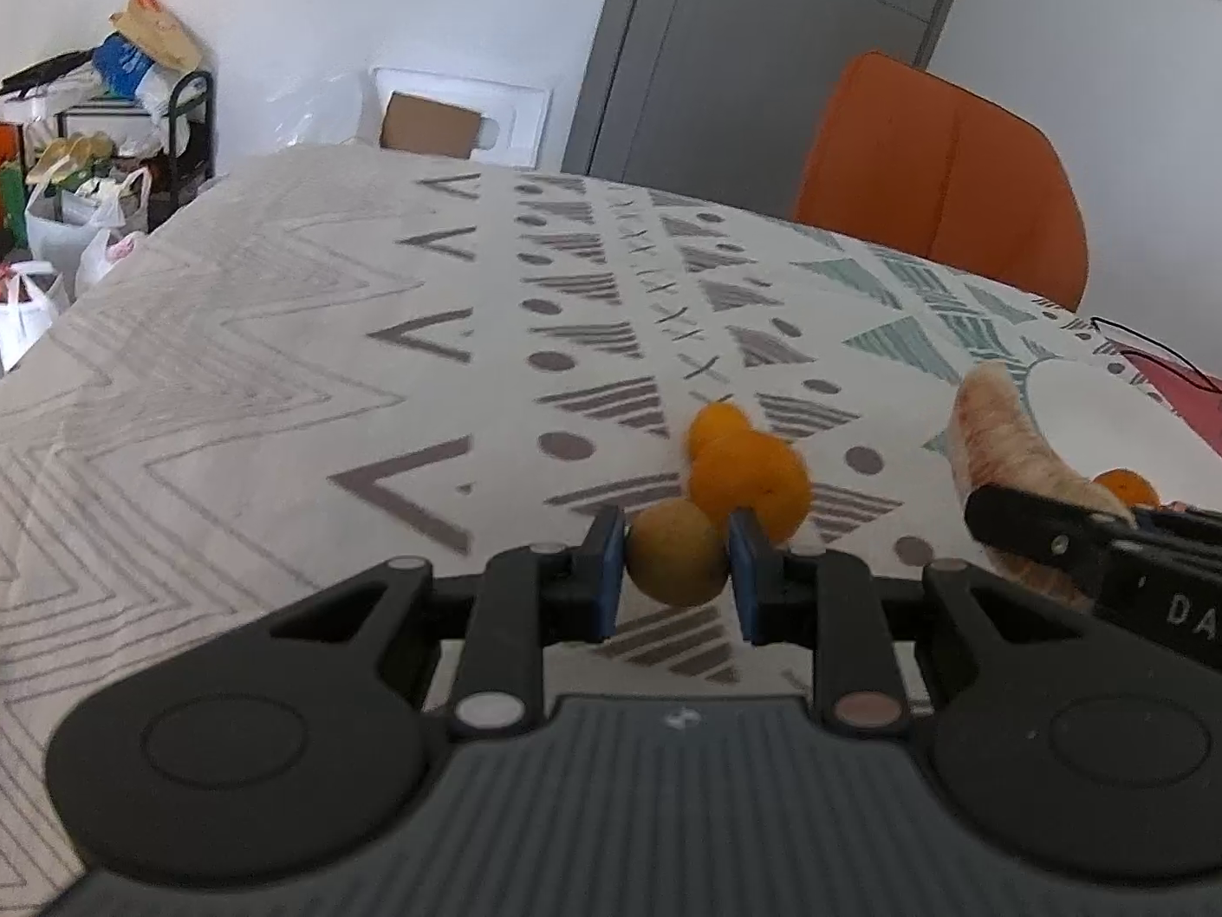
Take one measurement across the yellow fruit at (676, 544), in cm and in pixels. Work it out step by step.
Real size ≈ 2.4 cm
Endpoints: (676, 497), (676, 608)
Size in pixels = 608 − 497 = 111 px
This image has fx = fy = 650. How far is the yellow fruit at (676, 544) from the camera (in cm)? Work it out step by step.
Distance = focal length × real size / size in pixels = 650 × 2.4 / 111 = 14.1 cm
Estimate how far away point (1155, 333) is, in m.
0.87
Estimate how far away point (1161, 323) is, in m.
0.86
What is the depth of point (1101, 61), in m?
0.98
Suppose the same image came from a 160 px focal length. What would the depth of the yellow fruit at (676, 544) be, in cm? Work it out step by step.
Distance = focal length × real size / size in pixels = 160 × 2.4 / 111 = 3.5 cm
